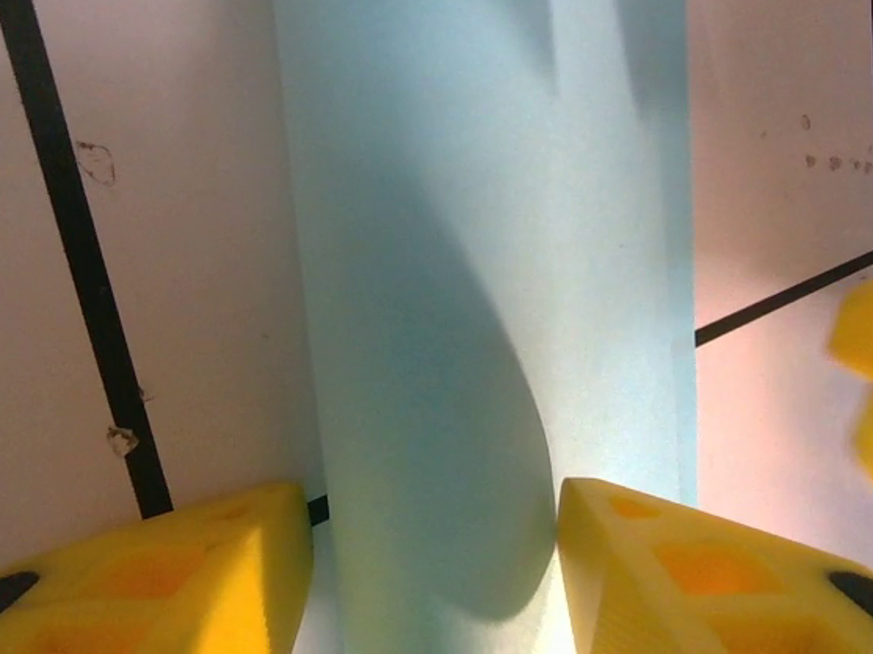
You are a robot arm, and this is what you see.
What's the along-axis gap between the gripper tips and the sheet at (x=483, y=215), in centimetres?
About 2.7 centimetres, forward only.
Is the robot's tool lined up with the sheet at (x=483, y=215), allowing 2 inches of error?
Yes
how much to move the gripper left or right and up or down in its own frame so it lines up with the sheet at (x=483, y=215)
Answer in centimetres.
It's 0.9 centimetres right and 3.7 centimetres up.
